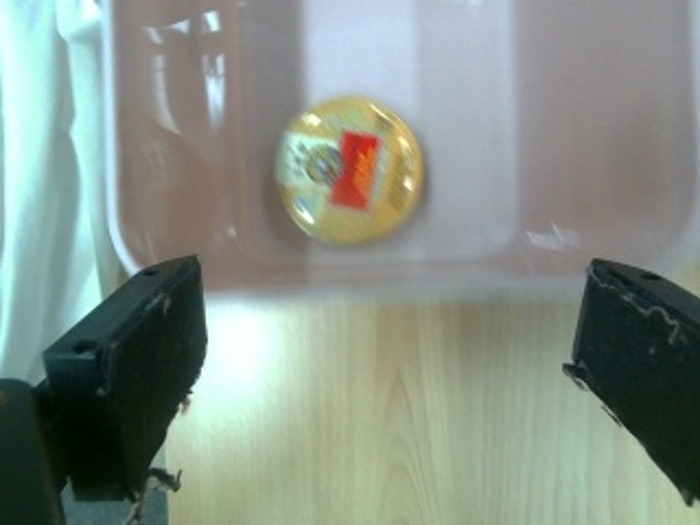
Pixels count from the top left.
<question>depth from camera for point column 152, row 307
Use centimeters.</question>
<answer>7.4 cm</answer>
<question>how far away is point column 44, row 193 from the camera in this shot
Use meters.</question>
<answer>0.228 m</answer>
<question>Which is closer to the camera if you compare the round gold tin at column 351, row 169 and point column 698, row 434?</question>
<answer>Point column 698, row 434</answer>
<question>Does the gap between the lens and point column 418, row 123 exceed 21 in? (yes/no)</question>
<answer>No</answer>
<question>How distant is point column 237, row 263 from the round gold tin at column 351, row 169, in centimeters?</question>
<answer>7.7 cm</answer>
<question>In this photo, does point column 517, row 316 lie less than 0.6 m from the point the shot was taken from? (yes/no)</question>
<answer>Yes</answer>
